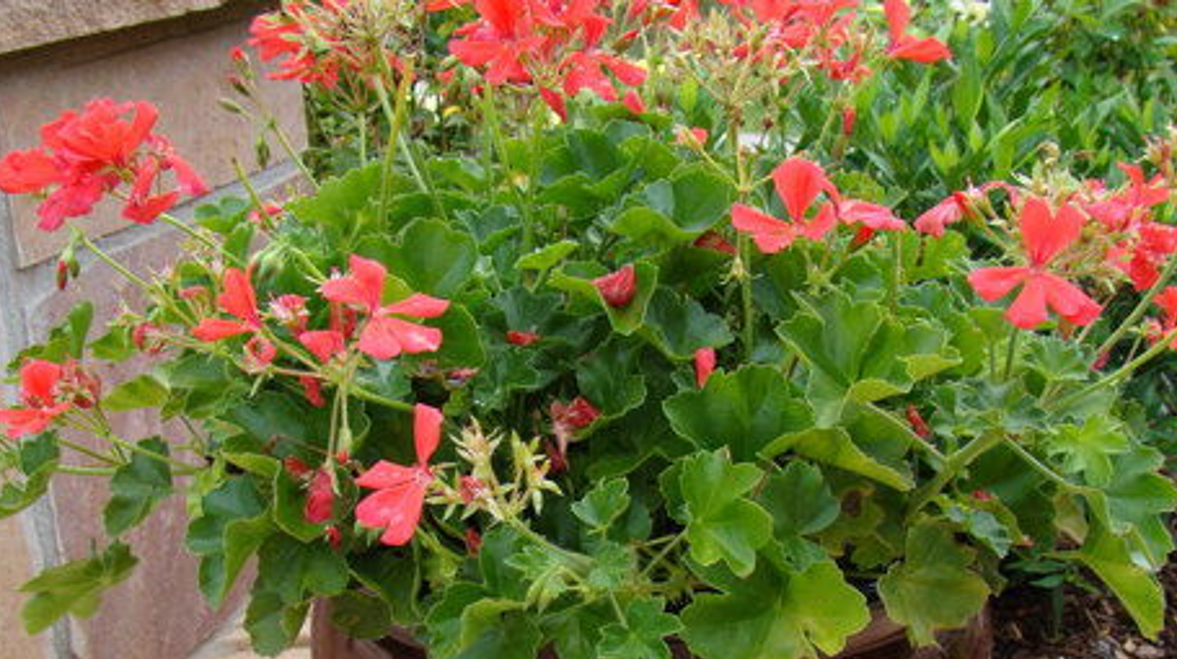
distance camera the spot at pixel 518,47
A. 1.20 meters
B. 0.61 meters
A. 1.20 meters
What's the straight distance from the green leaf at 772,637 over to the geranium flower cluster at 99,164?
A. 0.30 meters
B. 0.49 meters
B. 0.49 meters
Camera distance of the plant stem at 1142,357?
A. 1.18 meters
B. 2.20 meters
A. 1.18 meters
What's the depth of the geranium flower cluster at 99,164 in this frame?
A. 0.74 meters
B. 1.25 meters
B. 1.25 meters
